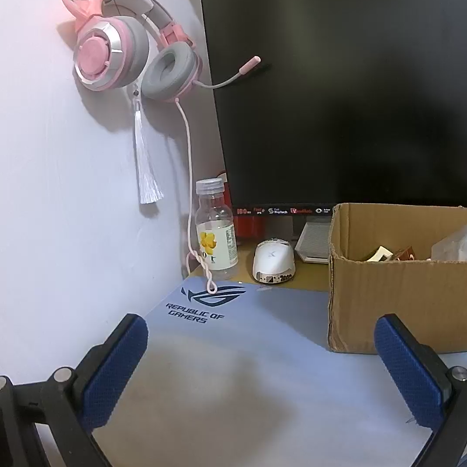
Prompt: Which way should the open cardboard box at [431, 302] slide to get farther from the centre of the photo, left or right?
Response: right

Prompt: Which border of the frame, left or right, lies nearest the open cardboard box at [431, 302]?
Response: right

